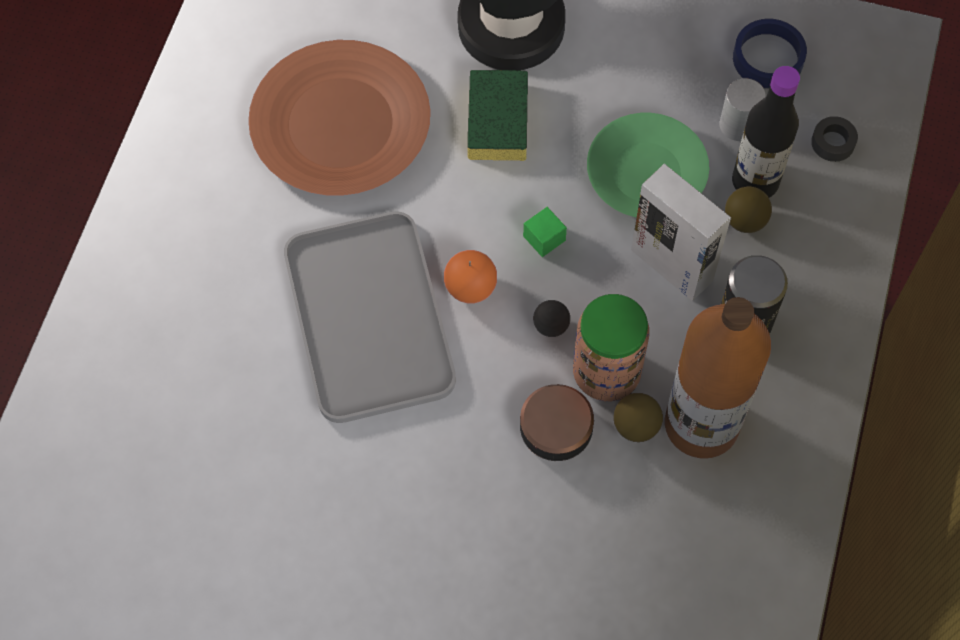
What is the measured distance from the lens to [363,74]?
2.043 meters

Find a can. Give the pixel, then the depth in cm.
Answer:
(556, 422), 181.2 cm

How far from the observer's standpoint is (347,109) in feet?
6.645

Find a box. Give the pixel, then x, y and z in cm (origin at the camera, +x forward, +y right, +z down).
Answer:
(679, 232), at (180.6, 22.8, -10.0)

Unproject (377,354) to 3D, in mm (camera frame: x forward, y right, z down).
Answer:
(1885, -122, 41)

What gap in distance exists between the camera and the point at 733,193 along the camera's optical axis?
1924mm

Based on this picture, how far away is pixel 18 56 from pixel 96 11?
180 mm

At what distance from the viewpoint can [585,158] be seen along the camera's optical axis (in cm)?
199.6

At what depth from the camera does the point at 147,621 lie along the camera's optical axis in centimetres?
175.7

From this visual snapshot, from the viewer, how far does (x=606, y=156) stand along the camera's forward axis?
1.986 metres

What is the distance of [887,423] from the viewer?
253.6 centimetres

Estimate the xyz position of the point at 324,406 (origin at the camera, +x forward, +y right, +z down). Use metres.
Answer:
(1.858, -0.182, 0.101)

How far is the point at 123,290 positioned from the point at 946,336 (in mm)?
1110

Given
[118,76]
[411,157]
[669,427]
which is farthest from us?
[118,76]

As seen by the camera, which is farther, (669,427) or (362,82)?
(362,82)

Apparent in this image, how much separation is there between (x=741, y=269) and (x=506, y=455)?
1.126 feet

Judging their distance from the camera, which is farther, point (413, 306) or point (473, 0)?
point (473, 0)

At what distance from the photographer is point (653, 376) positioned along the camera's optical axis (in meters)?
1.872

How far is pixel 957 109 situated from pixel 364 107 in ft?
4.962
